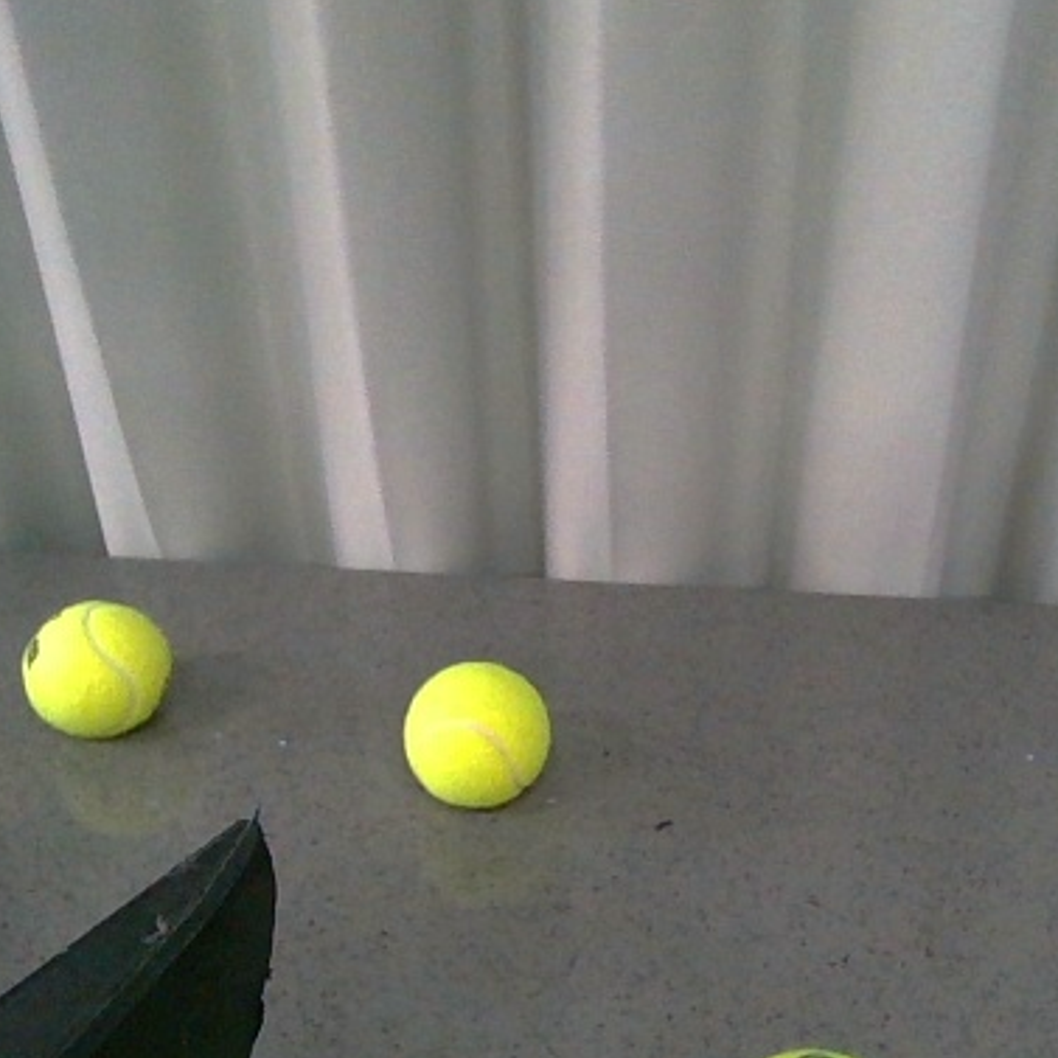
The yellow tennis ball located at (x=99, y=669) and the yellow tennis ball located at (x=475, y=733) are twenty centimetres apart.
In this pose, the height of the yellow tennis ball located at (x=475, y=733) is six centimetres.
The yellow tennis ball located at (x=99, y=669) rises six centimetres from the work surface.
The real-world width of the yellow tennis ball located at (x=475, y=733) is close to seven centimetres.
